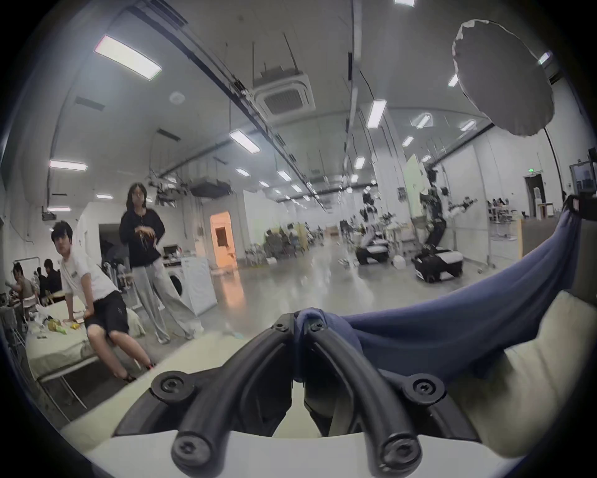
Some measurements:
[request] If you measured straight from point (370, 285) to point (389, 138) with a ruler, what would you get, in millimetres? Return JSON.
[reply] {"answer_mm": 5475}
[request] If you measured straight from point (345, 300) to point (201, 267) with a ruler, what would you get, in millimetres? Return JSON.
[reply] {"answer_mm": 2123}
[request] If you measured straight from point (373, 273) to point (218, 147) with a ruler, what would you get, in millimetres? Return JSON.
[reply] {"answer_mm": 4964}
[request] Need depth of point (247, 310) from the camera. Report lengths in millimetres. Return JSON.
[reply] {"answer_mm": 2272}
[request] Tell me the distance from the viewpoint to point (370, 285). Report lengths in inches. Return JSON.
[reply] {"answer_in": 95.7}
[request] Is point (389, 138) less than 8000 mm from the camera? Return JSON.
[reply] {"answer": true}
